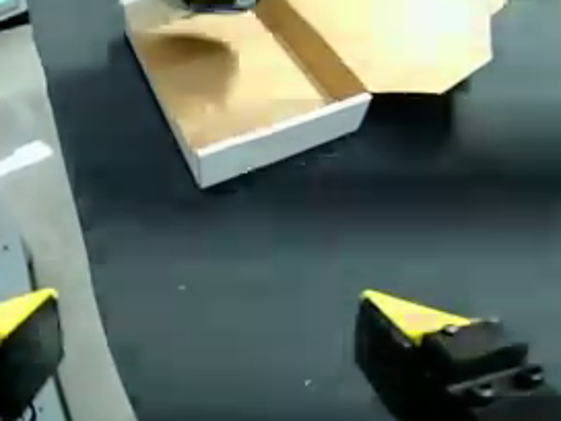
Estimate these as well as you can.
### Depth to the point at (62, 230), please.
Its depth is about 1080 millimetres.

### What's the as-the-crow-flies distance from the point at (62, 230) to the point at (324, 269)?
About 998 millimetres apart.

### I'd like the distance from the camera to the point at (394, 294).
It's about 293 millimetres away.

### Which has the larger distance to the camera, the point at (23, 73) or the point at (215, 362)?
The point at (23, 73), by depth.

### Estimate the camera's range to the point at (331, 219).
Looks like 315 millimetres.

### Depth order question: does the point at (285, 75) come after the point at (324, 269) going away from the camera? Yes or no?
yes

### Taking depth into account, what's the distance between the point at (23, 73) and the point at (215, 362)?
1509 millimetres

